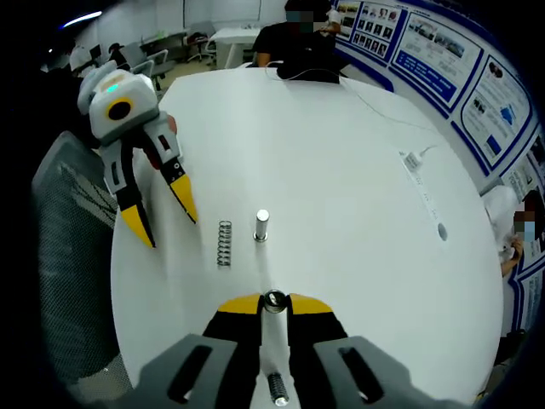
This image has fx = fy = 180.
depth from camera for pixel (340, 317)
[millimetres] Pixel (340, 317) sits about 177 mm away.
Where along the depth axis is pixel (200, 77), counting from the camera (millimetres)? Approximately 429 mm.
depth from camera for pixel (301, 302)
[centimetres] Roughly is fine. Estimated at 9 cm.
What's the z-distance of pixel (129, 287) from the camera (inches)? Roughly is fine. Roughly 6 in from the viewpoint.
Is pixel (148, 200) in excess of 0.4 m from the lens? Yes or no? no
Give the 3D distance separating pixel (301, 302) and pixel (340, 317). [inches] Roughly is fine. About 5 in, straight-line.
